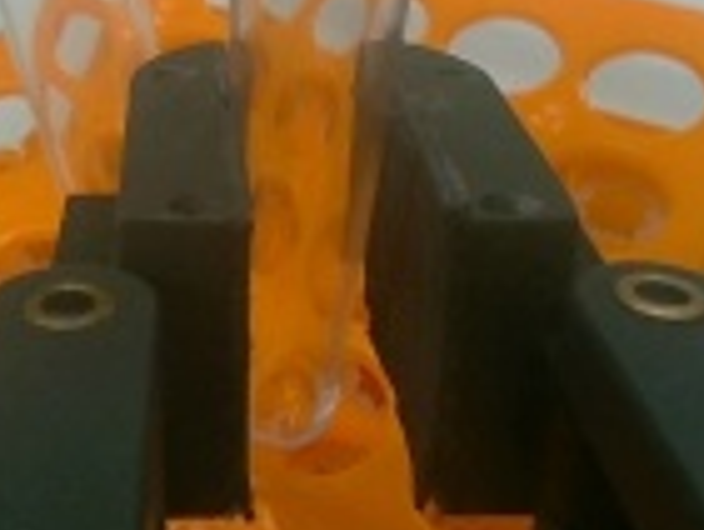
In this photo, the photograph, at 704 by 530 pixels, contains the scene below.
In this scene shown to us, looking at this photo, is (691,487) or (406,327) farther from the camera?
(406,327)

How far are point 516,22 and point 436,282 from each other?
0.353 feet

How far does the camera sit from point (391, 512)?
13.2 cm

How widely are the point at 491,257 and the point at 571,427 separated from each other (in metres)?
0.013

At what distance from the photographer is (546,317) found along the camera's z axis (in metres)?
0.082

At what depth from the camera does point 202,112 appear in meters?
0.090

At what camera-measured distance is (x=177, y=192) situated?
79 millimetres

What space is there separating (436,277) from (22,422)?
0.033 meters

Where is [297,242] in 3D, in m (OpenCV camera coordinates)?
(-0.005, -0.002, 0.091)

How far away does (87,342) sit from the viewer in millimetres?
69

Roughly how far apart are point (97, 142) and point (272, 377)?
2.8 cm

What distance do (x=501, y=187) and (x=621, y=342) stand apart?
0.052ft

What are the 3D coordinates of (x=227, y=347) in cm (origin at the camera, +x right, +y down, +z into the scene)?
(-0.9, 0.6, 7.9)

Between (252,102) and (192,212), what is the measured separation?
1.0cm

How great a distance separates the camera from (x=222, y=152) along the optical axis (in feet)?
0.275

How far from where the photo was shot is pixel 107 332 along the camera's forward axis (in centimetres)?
7.0

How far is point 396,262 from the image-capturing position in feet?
0.301

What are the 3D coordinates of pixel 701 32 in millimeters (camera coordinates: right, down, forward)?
(54, -36, 173)

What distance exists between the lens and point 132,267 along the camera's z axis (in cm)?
7.7
